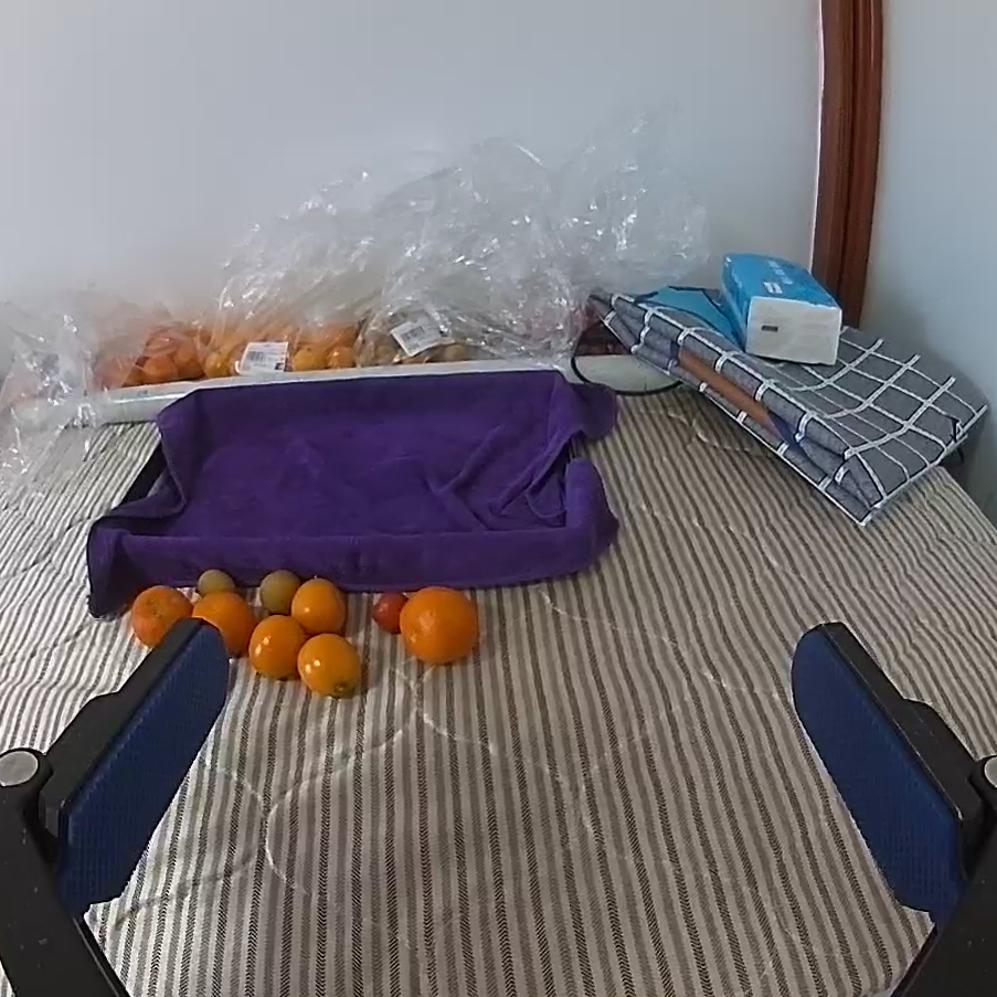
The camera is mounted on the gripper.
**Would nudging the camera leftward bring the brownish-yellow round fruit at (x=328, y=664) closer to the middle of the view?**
Yes.

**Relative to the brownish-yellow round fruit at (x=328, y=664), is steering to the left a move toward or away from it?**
Toward.

